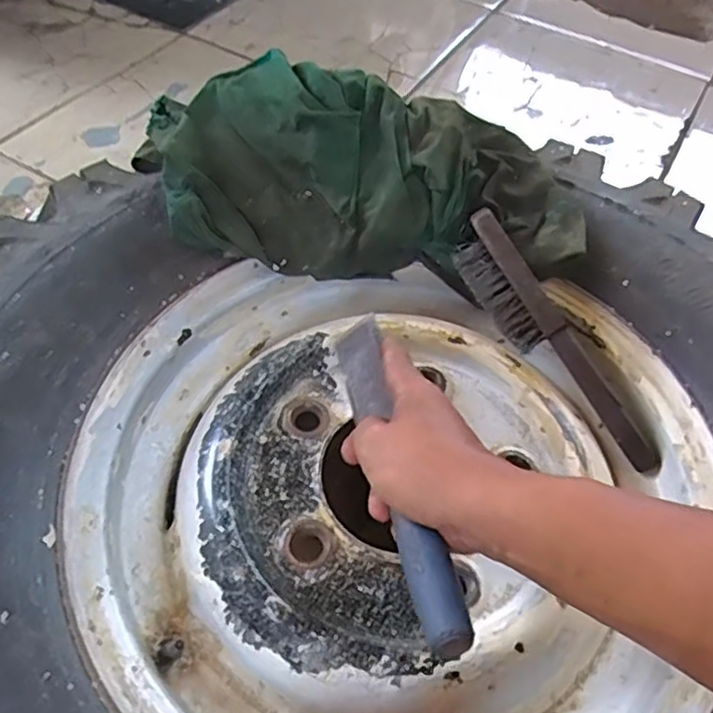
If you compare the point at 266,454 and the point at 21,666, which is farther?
the point at 266,454

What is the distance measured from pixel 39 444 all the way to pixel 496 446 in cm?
31.6

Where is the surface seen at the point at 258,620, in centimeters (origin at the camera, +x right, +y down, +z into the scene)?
(-5.9, 15.8, 39.1)

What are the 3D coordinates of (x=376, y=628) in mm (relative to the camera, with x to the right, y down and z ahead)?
(12, 168, 403)

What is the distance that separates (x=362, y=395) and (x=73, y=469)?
19.7 centimetres

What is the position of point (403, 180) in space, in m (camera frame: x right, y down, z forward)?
(0.038, -0.142, 0.527)

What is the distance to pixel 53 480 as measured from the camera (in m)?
0.416

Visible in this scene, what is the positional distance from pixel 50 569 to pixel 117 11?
107.1 cm

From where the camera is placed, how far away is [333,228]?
1.739 ft

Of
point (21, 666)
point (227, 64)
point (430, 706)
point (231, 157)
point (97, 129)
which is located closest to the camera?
point (21, 666)

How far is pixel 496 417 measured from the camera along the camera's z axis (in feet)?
1.633

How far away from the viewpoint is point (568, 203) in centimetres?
54.8

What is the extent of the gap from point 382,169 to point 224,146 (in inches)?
5.58

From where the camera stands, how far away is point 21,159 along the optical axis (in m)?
0.885

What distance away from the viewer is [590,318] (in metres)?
0.537

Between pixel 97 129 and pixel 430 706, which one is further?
pixel 97 129

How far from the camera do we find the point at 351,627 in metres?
0.403

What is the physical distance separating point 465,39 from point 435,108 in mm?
683

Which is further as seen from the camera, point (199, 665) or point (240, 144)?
point (240, 144)

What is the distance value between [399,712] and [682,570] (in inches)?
7.55

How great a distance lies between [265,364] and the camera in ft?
1.631

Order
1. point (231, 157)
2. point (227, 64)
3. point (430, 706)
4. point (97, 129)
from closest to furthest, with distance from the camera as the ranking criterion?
1. point (430, 706)
2. point (231, 157)
3. point (97, 129)
4. point (227, 64)

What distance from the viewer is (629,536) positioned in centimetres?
28.3
